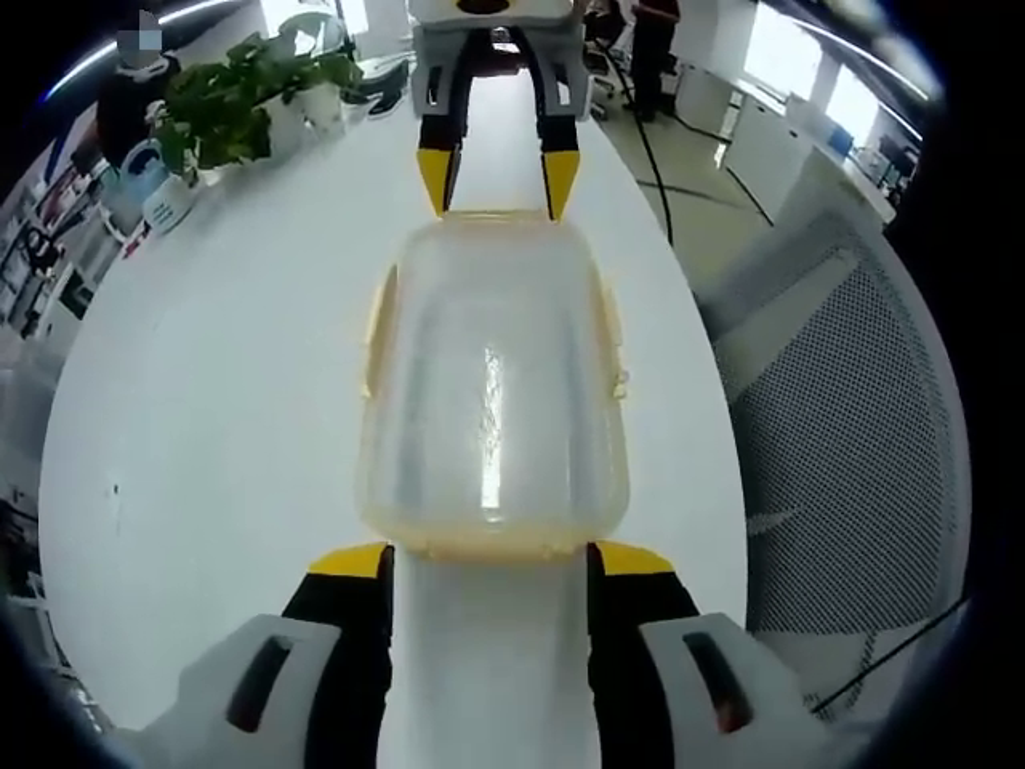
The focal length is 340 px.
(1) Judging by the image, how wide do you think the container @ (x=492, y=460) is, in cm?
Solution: around 17.0 centimetres
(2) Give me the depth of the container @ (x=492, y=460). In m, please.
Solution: around 0.195 metres
